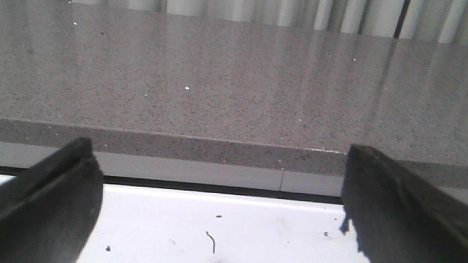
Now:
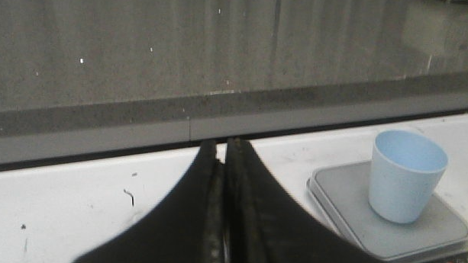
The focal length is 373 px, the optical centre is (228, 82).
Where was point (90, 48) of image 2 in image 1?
[196, 76]
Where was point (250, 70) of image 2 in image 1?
[357, 129]
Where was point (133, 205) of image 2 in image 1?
[214, 252]
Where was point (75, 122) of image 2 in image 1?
[172, 151]
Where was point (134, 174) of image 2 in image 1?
[219, 216]
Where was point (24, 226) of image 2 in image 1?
[108, 248]
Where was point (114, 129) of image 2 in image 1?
[206, 166]
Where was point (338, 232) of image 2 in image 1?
out of view
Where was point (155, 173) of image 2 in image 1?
[239, 222]
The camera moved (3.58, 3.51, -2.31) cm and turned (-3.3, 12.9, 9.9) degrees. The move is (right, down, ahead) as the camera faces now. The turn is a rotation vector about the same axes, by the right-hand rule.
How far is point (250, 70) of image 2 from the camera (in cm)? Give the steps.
Match in image 1: (357, 129)
Lens distortion: small
With the camera's turn undone = (357, 129) rotated by (3.3, -12.9, -9.9) degrees = (272, 91)
Parallax in x = 272 − 250 = 22 px
Pixels from centre = 272 − 228 = 44 px
Depth = (focal length × move right − pixels from centre × move ahead) ÷ parallax = (373 × 3.58 − 44 × (-2.31)) ÷ 22 = (1335.34 − (-101.64)) ÷ 22 = 1436.98 ÷ 22 = 65.3 cm
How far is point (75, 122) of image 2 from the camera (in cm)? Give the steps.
Match in image 1: (172, 151)
Lens distortion: small
With the camera's turn undone = (172, 151) rotated by (3.3, -12.9, -9.9) degrees = (95, 149)
Parallax in y = 149 − 122 = 27 px
Pixels from centre = 149 − 82 = 67 px
Depth = (focal length × move down − pixels from centre × move ahead) ÷ parallax = (373 × 3.51 − 67 × (-2.31)) ÷ 27 = (1309.23 − (-154.77)) ÷ 27 = 1464 ÷ 27 = 54.2 cm
